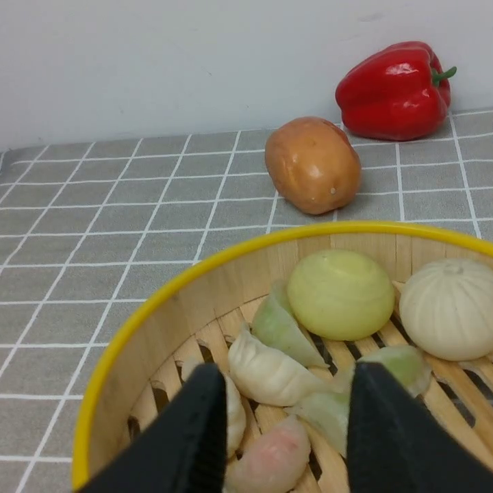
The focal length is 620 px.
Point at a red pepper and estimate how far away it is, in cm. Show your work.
Pixel: (395, 90)
Opposite edges: (341, 80), (450, 99)
Size in the image = √((450 - 341)² + (99 - 80)²) = 111 px
Actual size ≈ 8.7 cm
Depth = focal length × actual size / size in the image = 620 × 8.7 / 111 = 48.6 cm
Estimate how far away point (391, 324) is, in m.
0.33
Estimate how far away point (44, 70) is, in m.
0.55
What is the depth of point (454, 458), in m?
0.08
